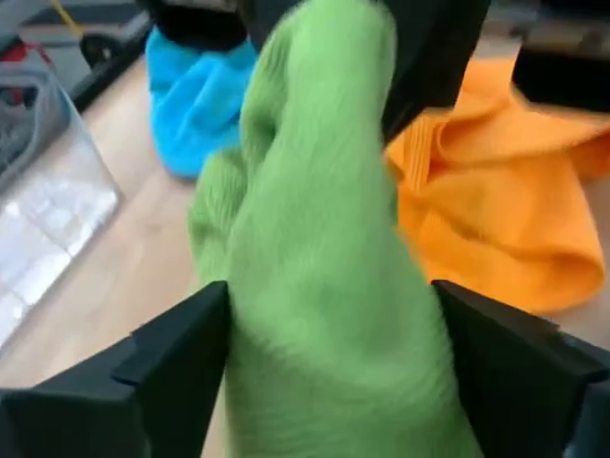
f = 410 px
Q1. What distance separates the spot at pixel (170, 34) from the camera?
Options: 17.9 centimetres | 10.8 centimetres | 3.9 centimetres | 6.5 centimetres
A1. 17.9 centimetres

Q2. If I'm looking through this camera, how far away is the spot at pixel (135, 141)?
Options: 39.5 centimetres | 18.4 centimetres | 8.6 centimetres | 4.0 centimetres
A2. 39.5 centimetres

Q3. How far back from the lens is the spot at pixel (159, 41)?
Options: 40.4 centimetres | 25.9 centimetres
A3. 40.4 centimetres

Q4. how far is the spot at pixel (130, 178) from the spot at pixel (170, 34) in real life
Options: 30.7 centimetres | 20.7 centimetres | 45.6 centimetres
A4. 20.7 centimetres

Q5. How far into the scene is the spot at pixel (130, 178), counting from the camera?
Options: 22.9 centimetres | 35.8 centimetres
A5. 35.8 centimetres

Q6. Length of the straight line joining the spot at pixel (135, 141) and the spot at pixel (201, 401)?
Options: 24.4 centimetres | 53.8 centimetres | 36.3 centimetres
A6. 36.3 centimetres

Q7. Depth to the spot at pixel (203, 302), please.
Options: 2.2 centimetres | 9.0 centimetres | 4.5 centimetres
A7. 9.0 centimetres

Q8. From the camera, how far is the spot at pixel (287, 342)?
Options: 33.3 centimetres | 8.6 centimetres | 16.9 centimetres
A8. 8.6 centimetres

